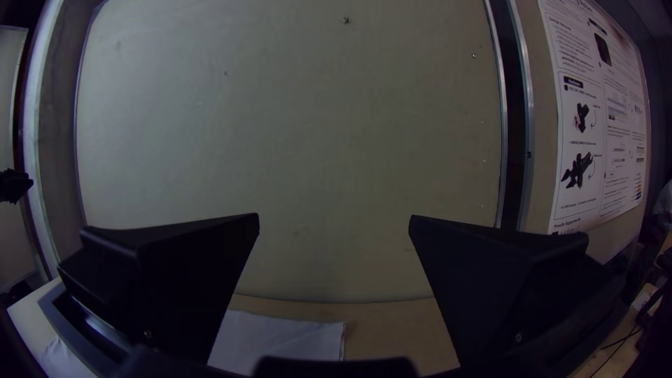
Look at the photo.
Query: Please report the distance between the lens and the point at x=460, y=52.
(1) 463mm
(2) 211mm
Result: (1) 463mm
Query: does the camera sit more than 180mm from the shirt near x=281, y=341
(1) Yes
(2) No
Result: (1) Yes
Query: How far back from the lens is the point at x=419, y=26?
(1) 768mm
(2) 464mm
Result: (2) 464mm
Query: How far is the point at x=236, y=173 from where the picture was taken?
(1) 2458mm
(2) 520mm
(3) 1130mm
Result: (2) 520mm
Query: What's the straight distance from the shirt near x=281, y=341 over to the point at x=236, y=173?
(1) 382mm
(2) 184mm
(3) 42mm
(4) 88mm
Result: (1) 382mm
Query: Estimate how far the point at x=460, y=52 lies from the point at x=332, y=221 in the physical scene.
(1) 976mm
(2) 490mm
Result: (2) 490mm
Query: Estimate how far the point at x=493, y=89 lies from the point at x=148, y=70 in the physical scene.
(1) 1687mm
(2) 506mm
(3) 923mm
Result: (3) 923mm
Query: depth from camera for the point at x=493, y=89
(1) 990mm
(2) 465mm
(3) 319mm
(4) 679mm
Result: (2) 465mm
